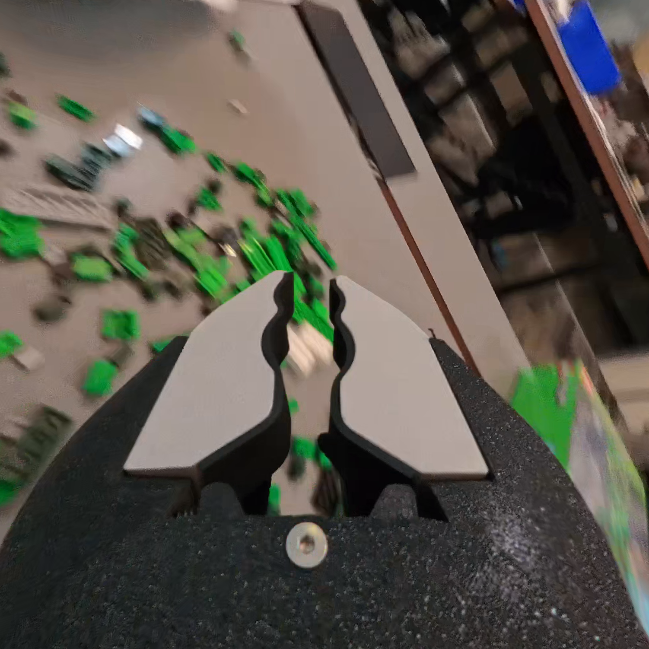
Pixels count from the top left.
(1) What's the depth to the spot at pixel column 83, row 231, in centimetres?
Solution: Roughly 19.0 cm
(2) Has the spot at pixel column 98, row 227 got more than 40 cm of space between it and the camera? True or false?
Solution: False
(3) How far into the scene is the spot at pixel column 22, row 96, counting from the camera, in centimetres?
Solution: Roughly 17.8 cm
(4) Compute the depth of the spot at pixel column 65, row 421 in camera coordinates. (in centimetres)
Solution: Roughly 16.5 cm
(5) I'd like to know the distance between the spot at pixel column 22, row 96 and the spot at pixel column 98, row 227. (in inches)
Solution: Roughly 3.1 in
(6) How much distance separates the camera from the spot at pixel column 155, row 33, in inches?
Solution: Roughly 9.9 in
